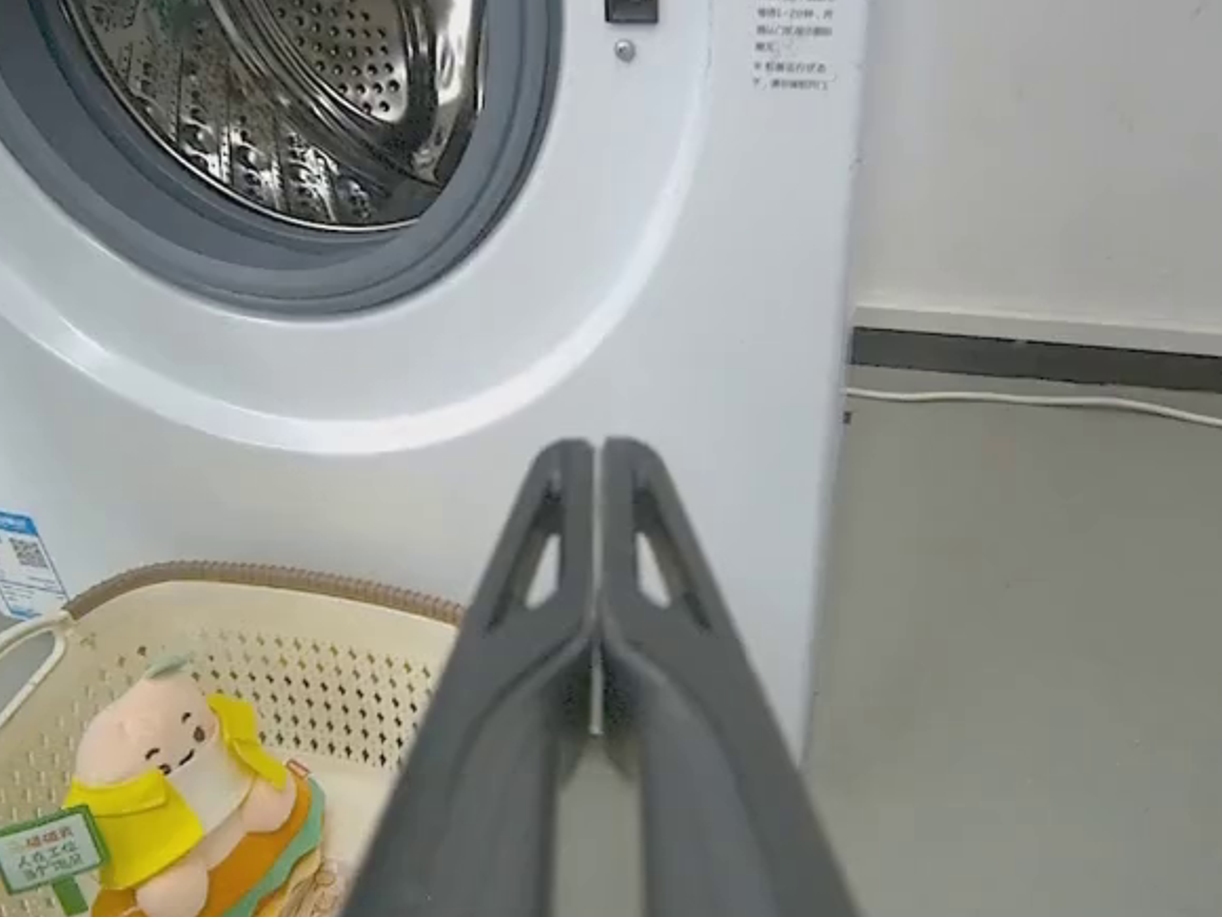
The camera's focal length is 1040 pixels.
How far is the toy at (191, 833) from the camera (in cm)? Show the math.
Physical size ≈ 13.9 cm
Endpoints: (75, 765), (293, 893)
Size in the image = √((293 - 75)² + (893 - 765)²) = 253 px
Distance from the camera = focal length · physical size / size in the image = 1040 · 13.9 / 253 = 57.1 cm
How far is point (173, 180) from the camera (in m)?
0.609
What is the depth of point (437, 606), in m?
0.600
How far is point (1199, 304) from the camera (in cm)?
93.5
